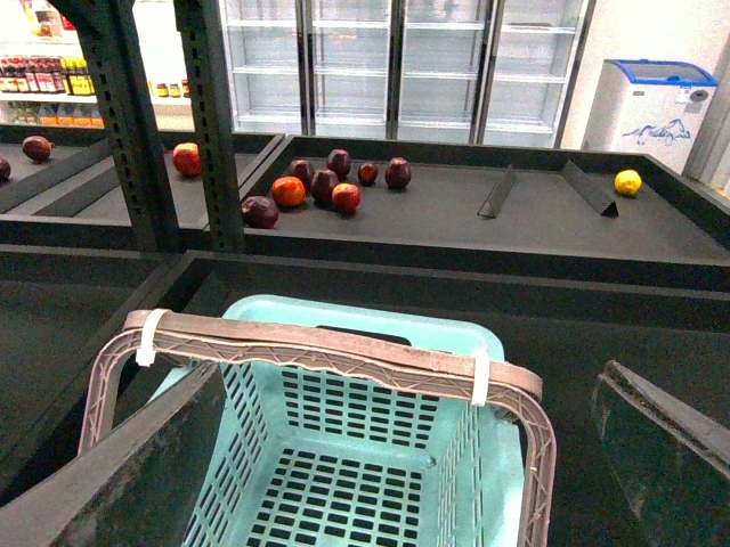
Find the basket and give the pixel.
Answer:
[456, 331]

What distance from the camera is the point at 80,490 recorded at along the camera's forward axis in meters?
0.06

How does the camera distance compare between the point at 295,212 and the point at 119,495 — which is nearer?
the point at 119,495

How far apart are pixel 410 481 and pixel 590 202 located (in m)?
1.02

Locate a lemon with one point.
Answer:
(627, 181)

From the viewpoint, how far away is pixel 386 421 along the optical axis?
0.54 metres

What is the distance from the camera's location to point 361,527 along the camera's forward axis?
1.565ft

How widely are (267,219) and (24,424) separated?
2.099ft

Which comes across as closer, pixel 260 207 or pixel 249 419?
pixel 249 419

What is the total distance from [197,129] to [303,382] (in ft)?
1.47

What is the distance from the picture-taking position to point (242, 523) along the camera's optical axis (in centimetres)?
47.4

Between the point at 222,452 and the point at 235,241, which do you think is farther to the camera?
the point at 235,241

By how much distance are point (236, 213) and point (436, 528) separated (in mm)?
598

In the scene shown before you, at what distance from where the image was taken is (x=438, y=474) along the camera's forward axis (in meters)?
0.52

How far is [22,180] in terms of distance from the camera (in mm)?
1251

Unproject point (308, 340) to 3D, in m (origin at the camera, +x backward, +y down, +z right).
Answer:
(-0.279, 0.038, -0.034)

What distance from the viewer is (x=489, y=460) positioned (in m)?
0.34

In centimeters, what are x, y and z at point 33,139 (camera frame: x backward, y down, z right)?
(-145.9, -45.0, -107.1)

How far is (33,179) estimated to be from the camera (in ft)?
4.21

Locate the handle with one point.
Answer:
(332, 348)
